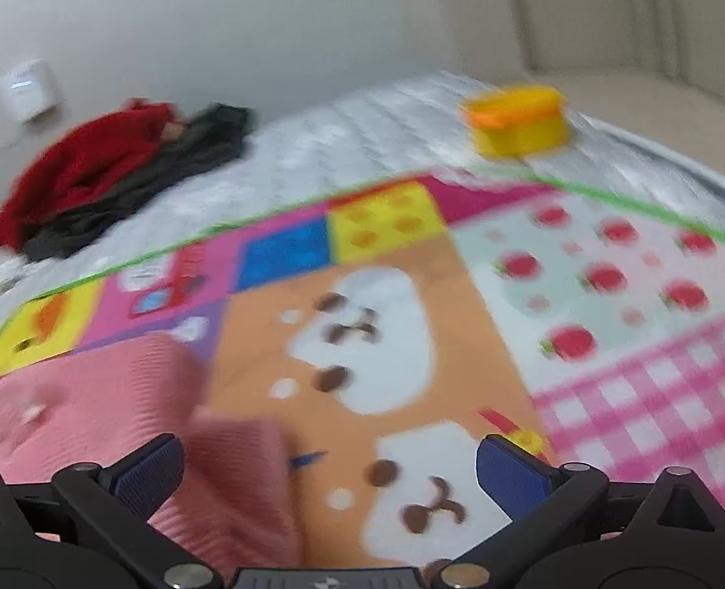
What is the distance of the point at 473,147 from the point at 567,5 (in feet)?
3.209

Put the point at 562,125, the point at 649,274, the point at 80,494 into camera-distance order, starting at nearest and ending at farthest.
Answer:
1. the point at 80,494
2. the point at 649,274
3. the point at 562,125

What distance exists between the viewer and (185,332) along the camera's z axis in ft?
1.265

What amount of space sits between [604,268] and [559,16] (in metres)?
1.227

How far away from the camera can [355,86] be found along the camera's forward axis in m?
1.206

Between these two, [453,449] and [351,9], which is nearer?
[453,449]

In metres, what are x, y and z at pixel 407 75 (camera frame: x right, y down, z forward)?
(0.133, -0.608, 1.206)

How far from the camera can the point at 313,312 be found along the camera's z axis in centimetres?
35.4

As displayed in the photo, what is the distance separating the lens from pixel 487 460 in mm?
123

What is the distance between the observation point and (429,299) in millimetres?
327

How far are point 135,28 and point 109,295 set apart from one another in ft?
3.112

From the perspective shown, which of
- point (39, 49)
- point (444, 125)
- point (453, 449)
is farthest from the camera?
point (39, 49)

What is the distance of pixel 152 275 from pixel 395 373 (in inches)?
13.81

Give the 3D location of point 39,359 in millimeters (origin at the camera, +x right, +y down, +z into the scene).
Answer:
(-364, 68, 438)

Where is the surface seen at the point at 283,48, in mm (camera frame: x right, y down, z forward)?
(-199, -665, 1131)

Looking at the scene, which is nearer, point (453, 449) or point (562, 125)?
point (453, 449)

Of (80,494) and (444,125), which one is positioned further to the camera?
(444,125)

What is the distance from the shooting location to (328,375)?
0.956 feet

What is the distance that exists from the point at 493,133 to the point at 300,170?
0.314m

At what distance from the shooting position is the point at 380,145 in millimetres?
685

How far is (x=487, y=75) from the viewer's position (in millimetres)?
1178

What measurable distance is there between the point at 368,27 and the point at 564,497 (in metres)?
1.301

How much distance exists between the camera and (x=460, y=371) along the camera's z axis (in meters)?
0.264
